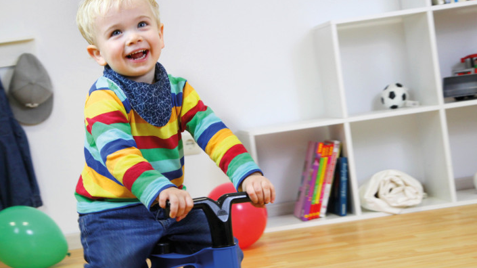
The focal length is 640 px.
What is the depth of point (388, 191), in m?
2.828
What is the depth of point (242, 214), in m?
2.414
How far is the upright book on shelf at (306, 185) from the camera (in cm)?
281.8
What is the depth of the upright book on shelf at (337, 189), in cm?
279.1
